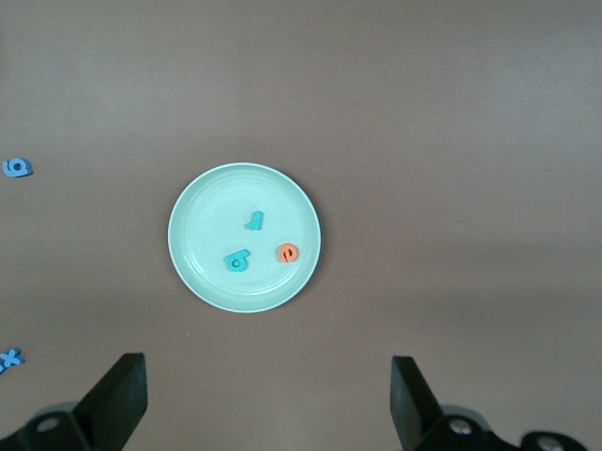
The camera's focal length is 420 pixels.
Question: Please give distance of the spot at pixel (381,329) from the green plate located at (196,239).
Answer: 28.2 centimeters

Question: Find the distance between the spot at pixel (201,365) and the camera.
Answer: 60.1 centimeters

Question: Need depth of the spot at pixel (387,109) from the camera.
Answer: 52.9 centimeters

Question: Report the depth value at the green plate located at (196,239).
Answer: 56.0 centimeters

